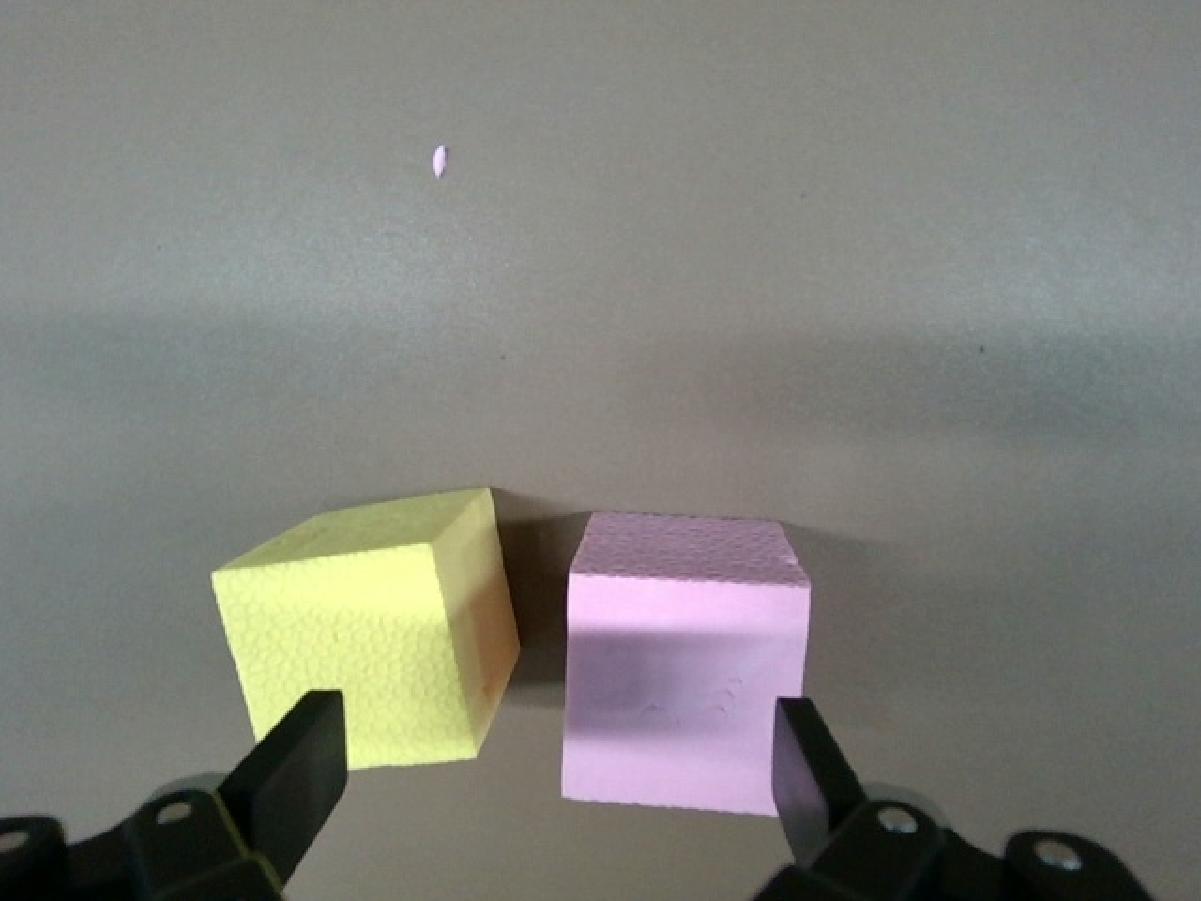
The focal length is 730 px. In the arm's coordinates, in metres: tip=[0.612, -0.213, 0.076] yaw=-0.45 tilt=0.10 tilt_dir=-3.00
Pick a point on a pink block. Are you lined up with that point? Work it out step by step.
Pink block: at (685, 659)
Where the gripper would land: (573, 689)
Error right in the image ≈ 0.028 m
Error up in the image ≈ 0.008 m
Image right, in the arm's axes = (cos(yaw), sin(yaw)) = (cos(-0.45), sin(-0.45)) = (0.900, -0.435)
Image up, in the arm's axes = (-sin(yaw), cos(yaw)) = (0.435, 0.900)
Move = error right · image right + error up · image up = 0.028 · (0.900, -0.435) + 0.008 · (0.435, 0.900) = (0.029, -0.005) m
Goal = tip + move = (0.612, -0.213) + (0.029, -0.005) = (0.641, -0.218) m
Length of the move = √(0.029² + (-0.005)²) = 0.029 m
Lined up (within 0.02 m)? 0.029 ≥ 0.02, so no
